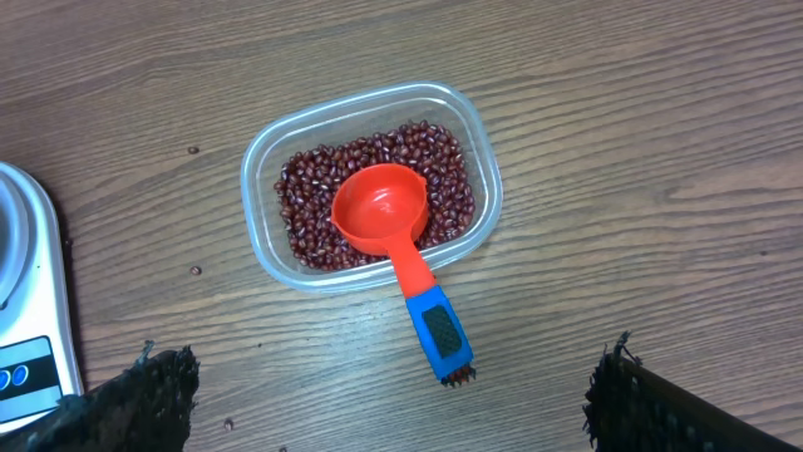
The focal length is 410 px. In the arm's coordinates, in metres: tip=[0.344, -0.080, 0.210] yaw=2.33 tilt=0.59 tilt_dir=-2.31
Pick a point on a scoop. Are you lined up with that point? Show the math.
Scoop: pixel (380, 211)
Spot straight below the gripper: (410, 327)
Error right in the picture ~ -0.022 m
Error up in the picture ~ 0.074 m
Picture right, in the arm's axes = (cos(yaw), sin(yaw)) = (cos(2.33), sin(2.33)) = (-0.688, 0.725)
Picture up, in the arm's axes = (-sin(yaw), cos(yaw)) = (-0.725, -0.688)
Move = error right * picture right + error up * picture up = -0.022 * (-0.688, 0.725) + 0.074 * (-0.725, -0.688) = (-0.039, -0.067) m
New position = tip + move = (0.344, -0.080) + (-0.039, -0.067) = (0.305, -0.147) m
Length of the move = sqrt((-0.039)**2 + (-0.067)**2) = 0.078 m
Lined up (within 0.02 m)? 0.078 >= 0.02, so no
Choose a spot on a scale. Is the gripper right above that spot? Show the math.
Scale: pixel (40, 378)
Spot straight below the gripper: (410, 327)
Error right in the picture ~ -0.280 m
Error up in the picture ~ -0.048 m
Picture right, in the arm's axes = (cos(yaw), sin(yaw)) = (cos(2.33), sin(2.33)) = (-0.688, 0.725)
Picture up, in the arm's axes = (-sin(yaw), cos(yaw)) = (-0.725, -0.688)
Move = error right * picture right + error up * picture up = -0.280 * (-0.688, 0.725) + (-0.048) * (-0.725, -0.688) = (0.227, -0.170) m
New position = tip + move = (0.344, -0.080) + (0.227, -0.170) = (0.571, -0.250) m
Length of the move = sqrt(0.227**2 + (-0.170)**2) = 0.284 m
Lined up (within 0.02 m)? 0.284 >= 0.02, so no
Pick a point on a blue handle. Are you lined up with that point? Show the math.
Blue handle: pixel (444, 340)
Spot straight below the gripper: (410, 327)
Error right in the picture ~ 0.018 m
Error up in the picture ~ -0.006 m
Picture right, in the arm's axes = (cos(yaw), sin(yaw)) = (cos(2.33), sin(2.33)) = (-0.688, 0.725)
Picture up, in the arm's axes = (-sin(yaw), cos(yaw)) = (-0.725, -0.688)
Move = error right * picture right + error up * picture up = 0.018 * (-0.688, 0.725) + (-0.006) * (-0.725, -0.688) = (-0.008, 0.017) m
New position = tip + move = (0.344, -0.080) + (-0.008, 0.017) = (0.336, -0.063) m
Length of the move = sqrt((-0.008)**2 + 0.017**2) = 0.019 m
Lined up (within 0.02 m)? 0.019 < 0.02, so yes
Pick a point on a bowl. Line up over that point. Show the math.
Bowl: pixel (358, 114)
Spot straight below the gripper: (410, 327)
Error right in the picture ~ -0.035 m
Error up in the picture ~ 0.134 m
Picture right, in the arm's axes = (cos(yaw), sin(yaw)) = (cos(2.33), sin(2.33)) = (-0.688, 0.725)
Picture up, in the arm's axes = (-sin(yaw), cos(yaw)) = (-0.725, -0.688)
Move = error right * picture right + error up * picture up = -0.035 * (-0.688, 0.725) + 0.134 * (-0.725, -0.688) = (-0.073, -0.118) m
New position = tip + move = (0.344, -0.080) + (-0.073, -0.118) = (0.271, -0.198) m
Length of the move = sqrt((-0.073)**2 + (-0.118)**2) = 0.139 m
Already lined up (within 0.02 m)? 0.139 >= 0.02, so no
